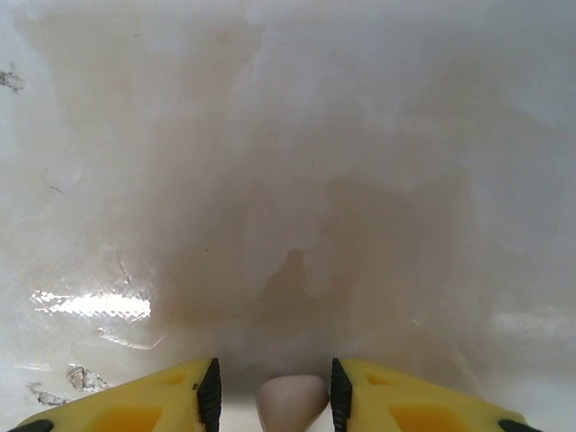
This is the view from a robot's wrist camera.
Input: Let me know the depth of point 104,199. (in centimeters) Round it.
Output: about 8 centimeters
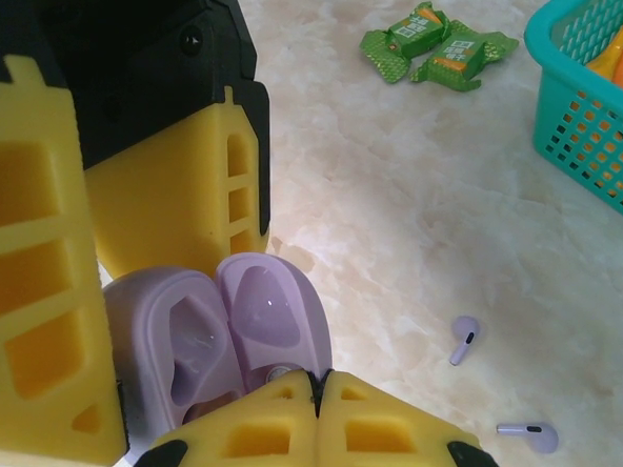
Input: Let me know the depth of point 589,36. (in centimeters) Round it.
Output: about 29 centimeters
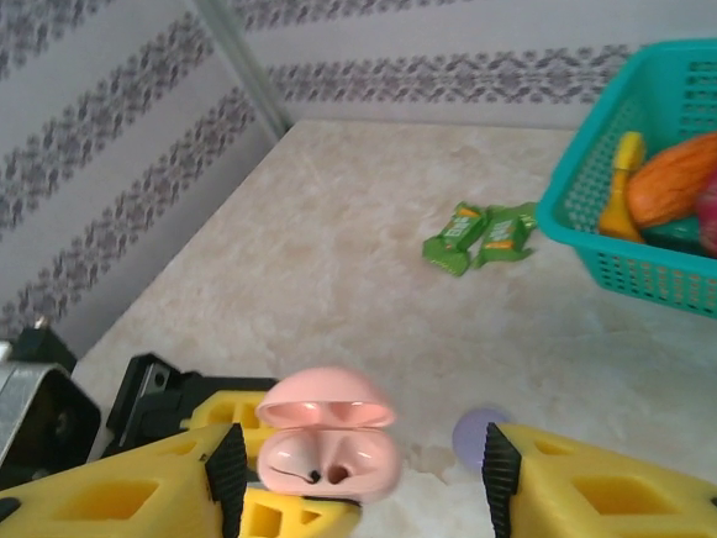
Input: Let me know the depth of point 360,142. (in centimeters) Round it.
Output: about 75 centimeters
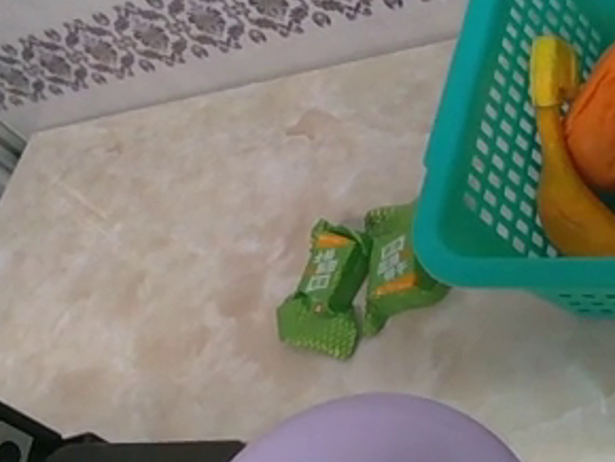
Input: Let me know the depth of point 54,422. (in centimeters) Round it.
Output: about 60 centimeters
